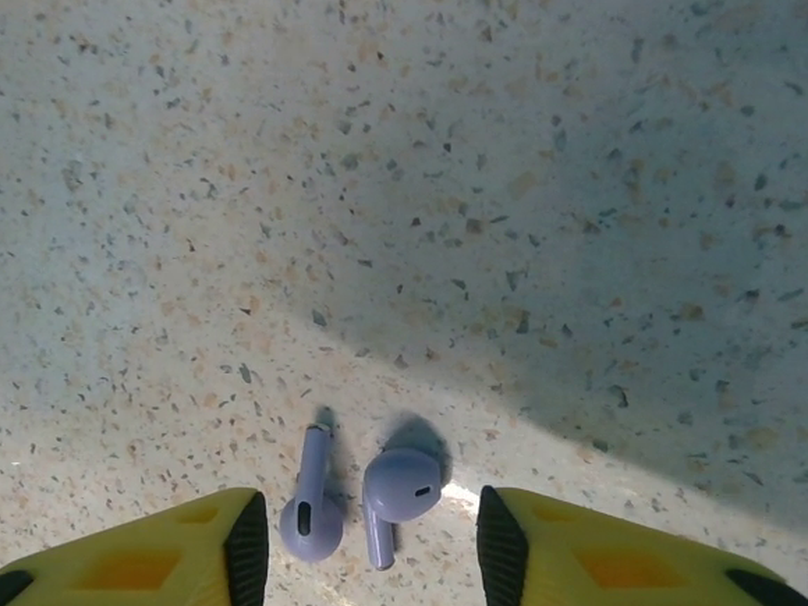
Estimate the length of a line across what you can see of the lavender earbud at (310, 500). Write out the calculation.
Real size: about 3.2 cm
Edges: (310, 425), (310, 562)
Apparent size = 562 - 425 = 137 px
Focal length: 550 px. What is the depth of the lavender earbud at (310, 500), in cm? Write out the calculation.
Depth = focal length * real size / apparent size = 550 * 3.2 / 137 = 12.8 cm
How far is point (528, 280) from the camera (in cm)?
10.3
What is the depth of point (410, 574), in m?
0.128
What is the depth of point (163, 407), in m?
0.151
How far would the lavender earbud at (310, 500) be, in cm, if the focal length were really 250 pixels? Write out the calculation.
Depth = focal length * real size / apparent size = 250 * 3.2 / 137 = 5.8 cm
